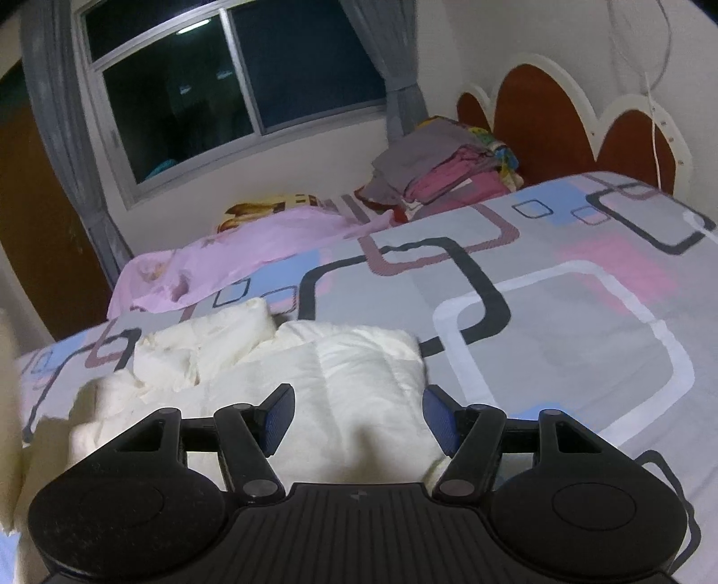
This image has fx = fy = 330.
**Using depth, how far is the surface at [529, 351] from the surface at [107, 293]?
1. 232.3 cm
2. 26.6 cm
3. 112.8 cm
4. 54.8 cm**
1. 232.3 cm

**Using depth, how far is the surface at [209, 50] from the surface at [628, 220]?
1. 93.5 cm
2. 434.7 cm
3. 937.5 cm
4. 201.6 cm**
4. 201.6 cm

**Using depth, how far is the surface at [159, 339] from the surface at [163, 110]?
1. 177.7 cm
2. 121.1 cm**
1. 177.7 cm

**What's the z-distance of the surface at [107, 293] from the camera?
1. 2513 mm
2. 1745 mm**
2. 1745 mm

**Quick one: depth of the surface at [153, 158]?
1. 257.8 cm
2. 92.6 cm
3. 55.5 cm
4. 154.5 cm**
4. 154.5 cm

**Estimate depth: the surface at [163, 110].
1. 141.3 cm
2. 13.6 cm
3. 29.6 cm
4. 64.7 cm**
1. 141.3 cm

